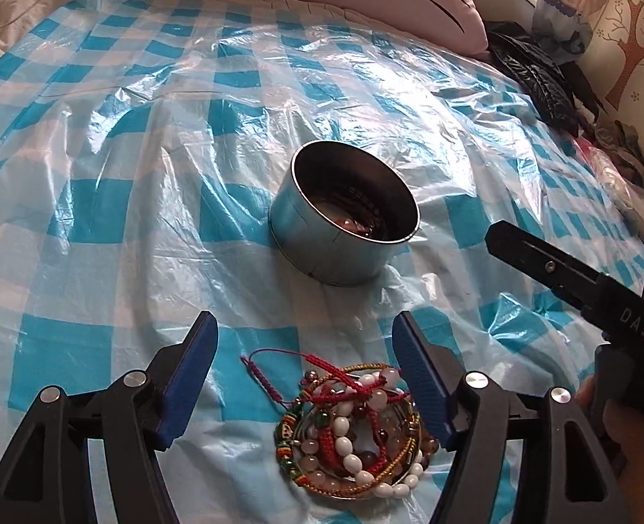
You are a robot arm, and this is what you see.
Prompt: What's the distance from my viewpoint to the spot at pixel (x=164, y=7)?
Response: 427 millimeters from the camera.

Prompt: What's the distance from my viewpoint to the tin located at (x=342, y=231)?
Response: 176 millimeters from the camera.

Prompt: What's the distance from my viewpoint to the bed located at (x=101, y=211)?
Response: 171 millimeters from the camera.

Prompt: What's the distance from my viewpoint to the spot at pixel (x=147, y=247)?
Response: 166 millimeters from the camera.

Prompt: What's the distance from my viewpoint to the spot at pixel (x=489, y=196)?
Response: 311 millimeters from the camera.

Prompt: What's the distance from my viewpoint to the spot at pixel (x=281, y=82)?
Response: 339 millimeters from the camera.

